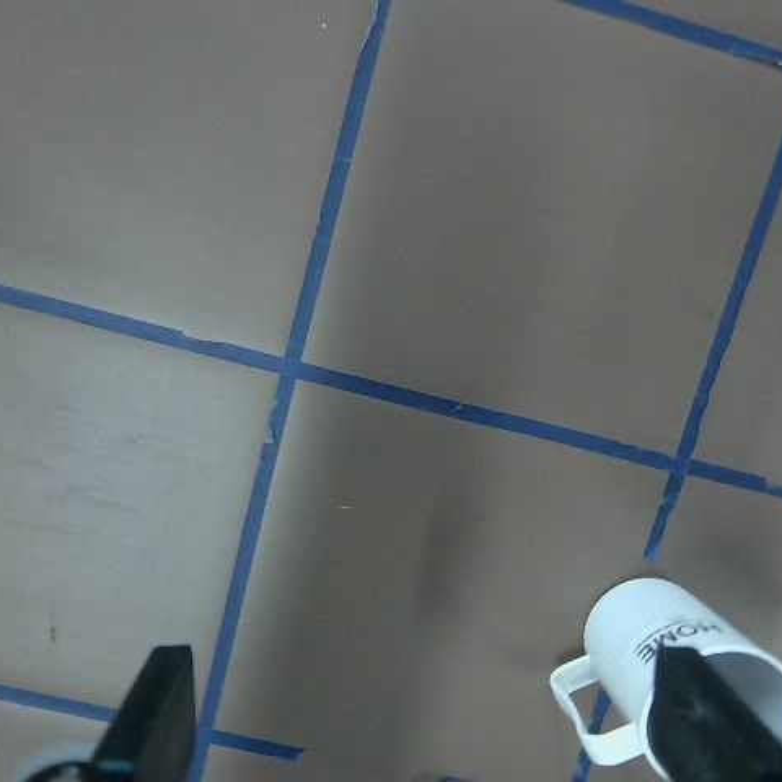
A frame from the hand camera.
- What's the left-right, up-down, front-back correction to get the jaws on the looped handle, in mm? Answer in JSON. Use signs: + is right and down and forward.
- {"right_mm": 119, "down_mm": 150, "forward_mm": 215}
